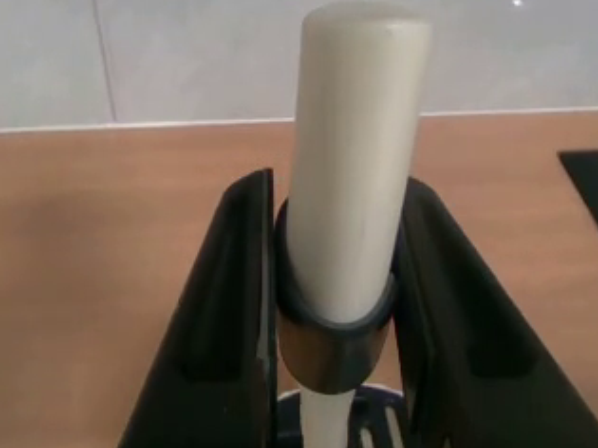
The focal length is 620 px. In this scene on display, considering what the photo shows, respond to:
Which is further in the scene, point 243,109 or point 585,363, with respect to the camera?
point 243,109

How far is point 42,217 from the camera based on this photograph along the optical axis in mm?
604

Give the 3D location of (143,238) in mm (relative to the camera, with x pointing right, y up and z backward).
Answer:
(-148, -14, -589)

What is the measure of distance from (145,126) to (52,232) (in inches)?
6.64

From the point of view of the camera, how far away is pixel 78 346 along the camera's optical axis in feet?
1.657

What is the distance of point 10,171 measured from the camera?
641mm

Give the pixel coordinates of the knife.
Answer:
(354, 158)

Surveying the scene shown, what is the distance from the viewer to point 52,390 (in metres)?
0.482

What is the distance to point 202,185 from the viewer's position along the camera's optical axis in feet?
2.102

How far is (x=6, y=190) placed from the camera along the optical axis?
627 mm

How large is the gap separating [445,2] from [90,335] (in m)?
0.455

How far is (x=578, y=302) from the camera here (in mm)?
561

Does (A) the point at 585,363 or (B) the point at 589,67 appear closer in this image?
(A) the point at 585,363

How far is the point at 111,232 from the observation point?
59.2 cm

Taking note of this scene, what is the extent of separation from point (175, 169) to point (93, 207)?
9.4 cm

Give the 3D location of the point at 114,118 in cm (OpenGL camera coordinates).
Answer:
(-20.2, 11.6, -67.8)

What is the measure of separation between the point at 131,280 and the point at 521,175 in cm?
40.6
